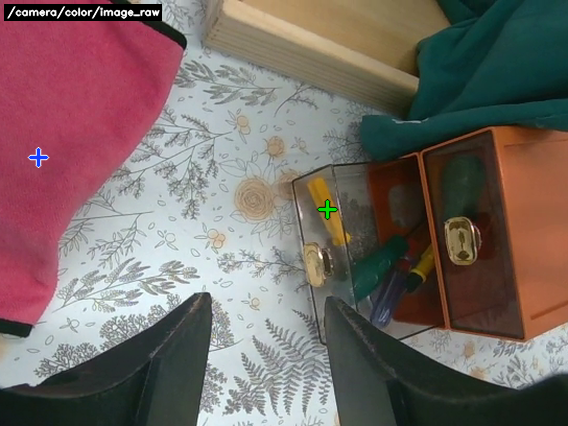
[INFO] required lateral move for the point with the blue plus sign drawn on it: Left.
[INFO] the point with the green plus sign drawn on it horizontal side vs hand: Right.
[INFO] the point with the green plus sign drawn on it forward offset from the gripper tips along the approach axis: 18.9 cm.
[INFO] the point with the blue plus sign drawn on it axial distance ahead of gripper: 15.2 cm.
